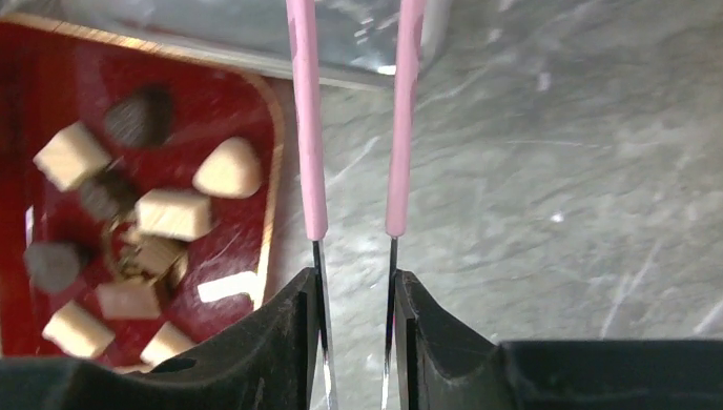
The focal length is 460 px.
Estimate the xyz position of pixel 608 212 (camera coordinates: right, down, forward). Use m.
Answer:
(0.123, 0.004, 0.222)

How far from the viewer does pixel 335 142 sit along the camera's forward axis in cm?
23.7

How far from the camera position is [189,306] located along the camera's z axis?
28.3 cm

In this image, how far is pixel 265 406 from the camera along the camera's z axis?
0.075 metres

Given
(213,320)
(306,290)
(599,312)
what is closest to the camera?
(306,290)

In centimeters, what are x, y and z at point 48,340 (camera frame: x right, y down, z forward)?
(-21.3, 9.2, 31.1)

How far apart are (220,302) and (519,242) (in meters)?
0.179

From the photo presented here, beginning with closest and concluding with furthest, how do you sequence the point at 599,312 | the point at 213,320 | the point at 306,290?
1. the point at 306,290
2. the point at 599,312
3. the point at 213,320

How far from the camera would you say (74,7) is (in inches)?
9.46

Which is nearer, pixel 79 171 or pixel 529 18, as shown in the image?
pixel 529 18

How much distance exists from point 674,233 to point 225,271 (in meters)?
0.243

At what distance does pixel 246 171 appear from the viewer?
23.3cm

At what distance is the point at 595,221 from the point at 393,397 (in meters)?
0.158

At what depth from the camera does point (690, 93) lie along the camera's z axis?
0.201 meters

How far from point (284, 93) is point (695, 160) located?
0.657ft

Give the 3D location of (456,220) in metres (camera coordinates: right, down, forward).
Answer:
(0.050, 0.008, 0.238)

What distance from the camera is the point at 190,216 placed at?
0.806 ft

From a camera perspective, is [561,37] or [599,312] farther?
[599,312]

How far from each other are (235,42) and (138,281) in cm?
14.6

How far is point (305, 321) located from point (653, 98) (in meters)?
0.188

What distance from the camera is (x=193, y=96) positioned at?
242 mm

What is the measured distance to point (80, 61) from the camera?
0.816 ft

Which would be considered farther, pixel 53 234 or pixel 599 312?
pixel 53 234
